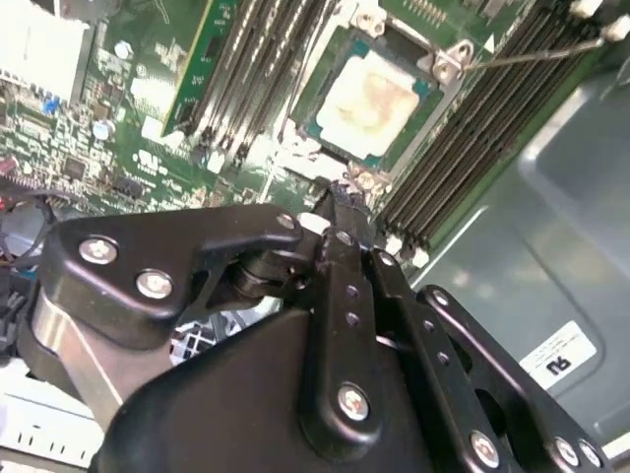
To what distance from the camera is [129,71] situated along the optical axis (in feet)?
0.653

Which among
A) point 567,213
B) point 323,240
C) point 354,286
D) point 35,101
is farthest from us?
point 35,101

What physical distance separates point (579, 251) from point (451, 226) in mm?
88

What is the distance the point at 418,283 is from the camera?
0.855 feet

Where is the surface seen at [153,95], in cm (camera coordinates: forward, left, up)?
(20.6, 8.5, 7.4)

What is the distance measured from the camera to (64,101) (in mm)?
206

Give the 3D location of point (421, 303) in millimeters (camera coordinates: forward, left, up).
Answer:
(115, -32, -20)

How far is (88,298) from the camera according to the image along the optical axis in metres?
0.064

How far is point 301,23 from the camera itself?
0.185 m

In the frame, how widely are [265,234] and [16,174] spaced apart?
211 millimetres

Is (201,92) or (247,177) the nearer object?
(201,92)

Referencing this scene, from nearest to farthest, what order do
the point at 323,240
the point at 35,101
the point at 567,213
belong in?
the point at 323,240, the point at 567,213, the point at 35,101

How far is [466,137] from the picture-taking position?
21.4 centimetres

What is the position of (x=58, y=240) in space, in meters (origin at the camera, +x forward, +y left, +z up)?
(0.066, 0.044, -0.001)

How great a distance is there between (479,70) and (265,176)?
5.04 inches

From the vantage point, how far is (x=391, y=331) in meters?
0.098

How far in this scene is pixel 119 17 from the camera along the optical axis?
186 mm

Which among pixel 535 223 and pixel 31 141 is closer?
pixel 535 223

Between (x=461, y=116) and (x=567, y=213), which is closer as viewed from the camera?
(x=567, y=213)

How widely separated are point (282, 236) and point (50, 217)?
0.207 metres

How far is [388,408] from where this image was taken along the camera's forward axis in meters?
0.074

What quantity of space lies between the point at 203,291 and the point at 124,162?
166 mm

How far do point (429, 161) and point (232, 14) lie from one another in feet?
0.415
